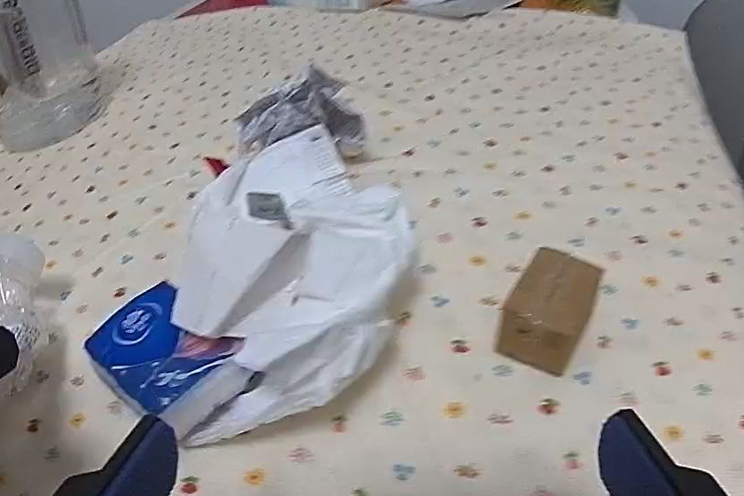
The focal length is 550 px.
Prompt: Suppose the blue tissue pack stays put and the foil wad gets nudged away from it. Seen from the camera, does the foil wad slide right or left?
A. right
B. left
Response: A

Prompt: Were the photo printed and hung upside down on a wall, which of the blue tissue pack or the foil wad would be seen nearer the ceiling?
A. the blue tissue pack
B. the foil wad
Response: A

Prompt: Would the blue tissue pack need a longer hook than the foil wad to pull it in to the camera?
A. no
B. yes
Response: A

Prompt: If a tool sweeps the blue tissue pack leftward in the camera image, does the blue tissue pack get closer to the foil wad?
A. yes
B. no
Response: B

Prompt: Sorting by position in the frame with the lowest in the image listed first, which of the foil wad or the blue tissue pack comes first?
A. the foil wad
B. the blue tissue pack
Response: B

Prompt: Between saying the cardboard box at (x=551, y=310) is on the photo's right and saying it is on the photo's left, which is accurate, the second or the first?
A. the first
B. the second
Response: A

